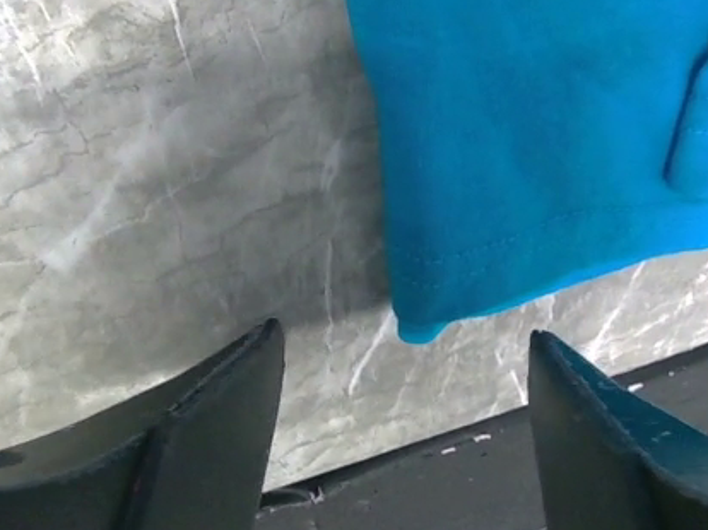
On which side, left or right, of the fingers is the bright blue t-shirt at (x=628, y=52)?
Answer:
right
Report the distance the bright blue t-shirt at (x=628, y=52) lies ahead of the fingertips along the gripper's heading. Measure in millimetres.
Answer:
roughly 34 mm
